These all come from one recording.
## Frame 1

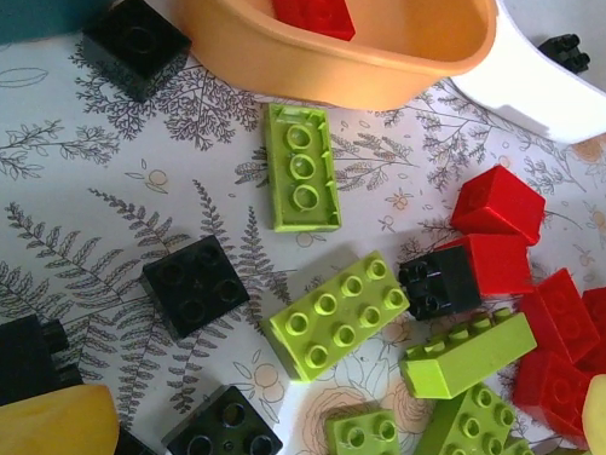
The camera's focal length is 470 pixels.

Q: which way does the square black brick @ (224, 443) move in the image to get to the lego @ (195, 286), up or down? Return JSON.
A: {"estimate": "up"}
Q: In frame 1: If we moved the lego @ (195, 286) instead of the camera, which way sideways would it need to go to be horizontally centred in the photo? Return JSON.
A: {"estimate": "right"}
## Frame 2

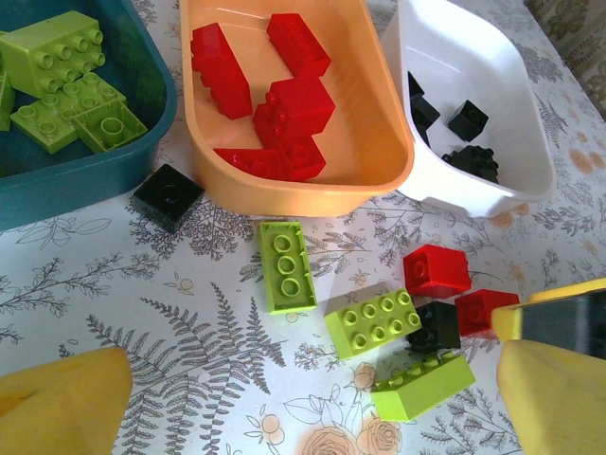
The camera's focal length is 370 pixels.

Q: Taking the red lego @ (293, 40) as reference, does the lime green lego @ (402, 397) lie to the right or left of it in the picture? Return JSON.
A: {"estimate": "right"}
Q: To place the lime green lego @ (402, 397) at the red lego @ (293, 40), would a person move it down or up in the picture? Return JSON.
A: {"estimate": "up"}
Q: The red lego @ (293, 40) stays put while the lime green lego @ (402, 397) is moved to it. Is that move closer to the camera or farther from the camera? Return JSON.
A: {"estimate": "farther"}
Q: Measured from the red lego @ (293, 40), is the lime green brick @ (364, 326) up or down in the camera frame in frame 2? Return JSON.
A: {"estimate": "down"}
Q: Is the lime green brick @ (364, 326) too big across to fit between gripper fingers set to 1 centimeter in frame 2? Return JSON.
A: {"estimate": true}
